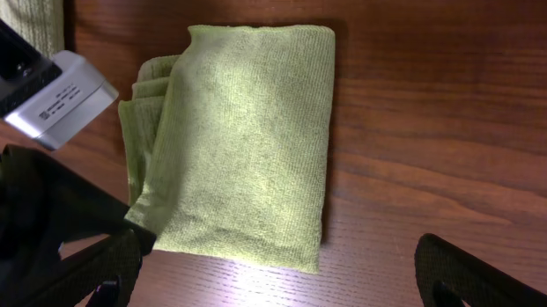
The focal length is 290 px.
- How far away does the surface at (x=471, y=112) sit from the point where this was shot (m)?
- Close to 0.186 metres.
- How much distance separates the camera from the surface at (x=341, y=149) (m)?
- Its depth is about 0.207 metres.
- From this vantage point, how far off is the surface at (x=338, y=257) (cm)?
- Depth: 21.2 centimetres.
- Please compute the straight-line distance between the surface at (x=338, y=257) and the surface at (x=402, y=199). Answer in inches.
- approx 2.5 inches
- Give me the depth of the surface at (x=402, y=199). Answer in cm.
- I'd estimate 19.9 centimetres.
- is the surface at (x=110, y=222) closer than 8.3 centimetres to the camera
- No
